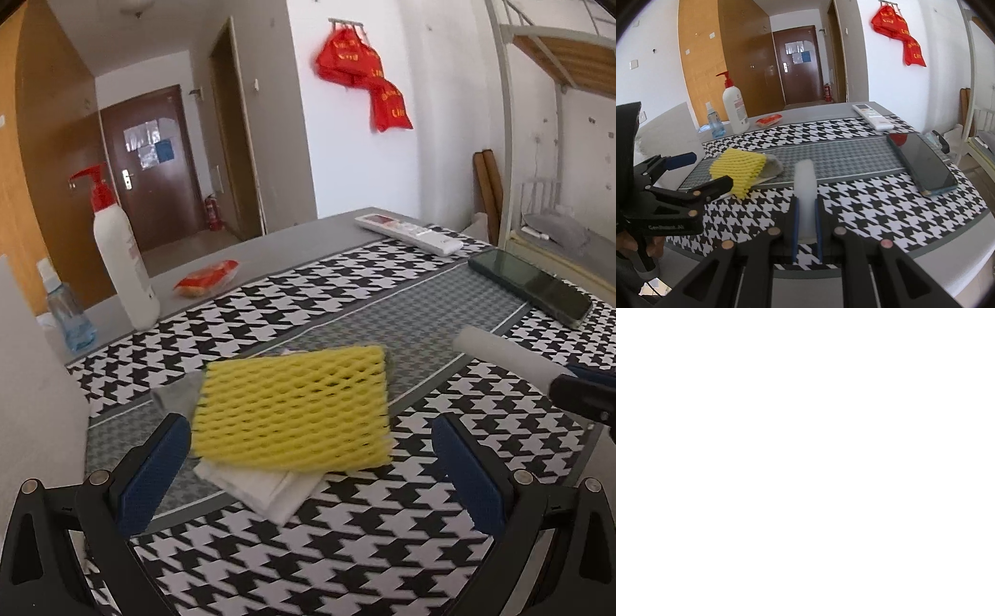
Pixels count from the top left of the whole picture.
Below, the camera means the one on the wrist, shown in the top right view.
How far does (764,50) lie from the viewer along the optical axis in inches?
91.54

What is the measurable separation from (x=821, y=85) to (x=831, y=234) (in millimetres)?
3943

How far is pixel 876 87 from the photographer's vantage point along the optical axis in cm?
115.5

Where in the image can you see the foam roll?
(805, 185)

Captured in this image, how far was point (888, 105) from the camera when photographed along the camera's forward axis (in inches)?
48.34

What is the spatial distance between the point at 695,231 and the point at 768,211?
10.3 centimetres

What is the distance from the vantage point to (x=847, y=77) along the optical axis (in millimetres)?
1788

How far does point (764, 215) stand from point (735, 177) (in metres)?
0.08

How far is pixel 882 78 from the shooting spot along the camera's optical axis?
1102 mm

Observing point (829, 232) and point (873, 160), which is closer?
point (829, 232)

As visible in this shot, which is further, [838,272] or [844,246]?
[838,272]

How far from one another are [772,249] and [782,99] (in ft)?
12.40

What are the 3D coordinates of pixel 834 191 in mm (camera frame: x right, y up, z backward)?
(37, -48, -190)

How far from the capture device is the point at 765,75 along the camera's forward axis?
2375mm

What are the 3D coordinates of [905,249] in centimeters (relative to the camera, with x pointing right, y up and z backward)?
(9.9, -9.2, -10.3)

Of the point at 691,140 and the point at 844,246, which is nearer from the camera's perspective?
the point at 844,246

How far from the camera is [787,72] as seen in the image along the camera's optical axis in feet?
11.17

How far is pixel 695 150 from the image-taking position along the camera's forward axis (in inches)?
12.34
